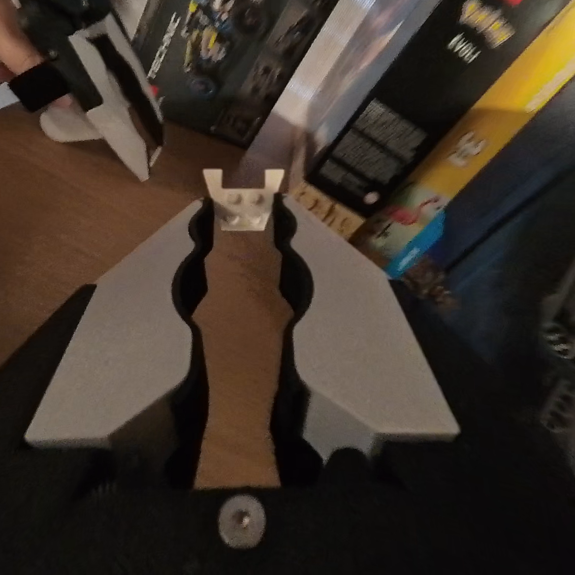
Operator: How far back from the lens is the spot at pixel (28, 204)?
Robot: Roughly 211 millimetres from the viewpoint.
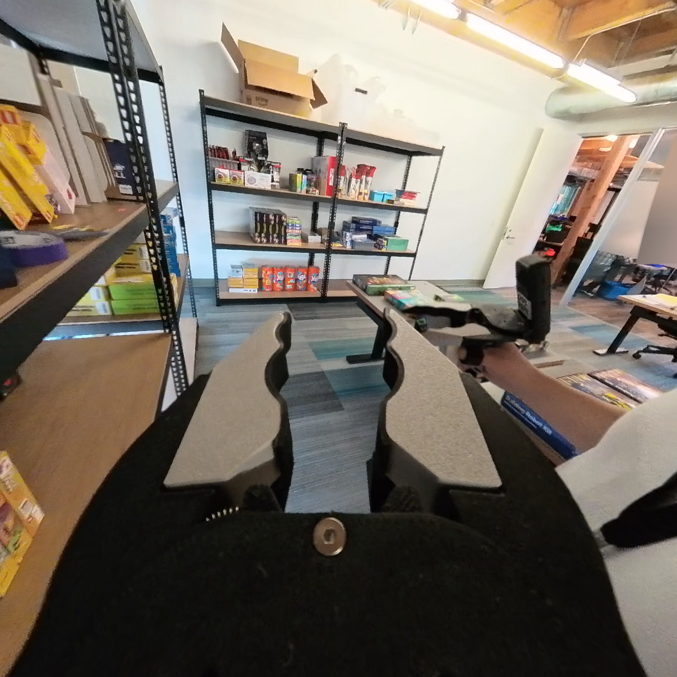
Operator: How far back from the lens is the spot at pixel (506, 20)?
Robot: Roughly 3303 millimetres from the viewpoint.
